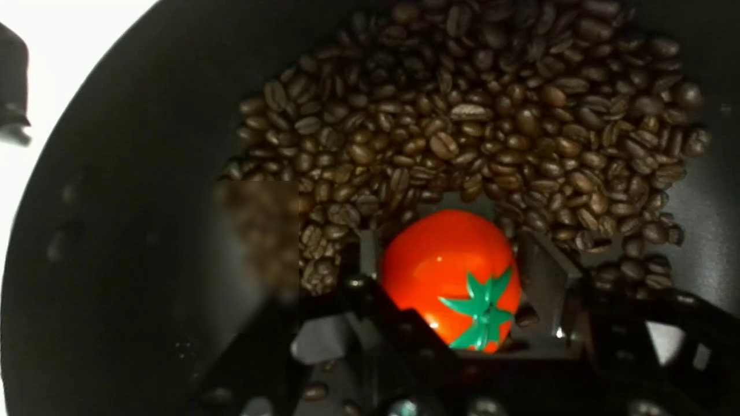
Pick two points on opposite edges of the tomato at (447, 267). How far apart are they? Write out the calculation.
Real size ≈ 4.9 cm
Endpoints: (402, 233), (512, 316)
Apparent size = sqrt((512 - 402)^2 + (316 - 233)^2) = 138 px
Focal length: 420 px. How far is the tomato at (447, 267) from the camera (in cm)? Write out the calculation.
Distance = focal length * real size / apparent size = 420 * 4.9 / 138 = 14.9 cm
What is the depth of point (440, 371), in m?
0.08
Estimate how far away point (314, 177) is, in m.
0.18
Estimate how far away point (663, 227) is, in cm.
17.4
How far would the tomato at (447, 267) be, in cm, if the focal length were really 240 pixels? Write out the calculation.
Distance = focal length * real size / apparent size = 240 * 4.9 / 138 = 8.5 cm
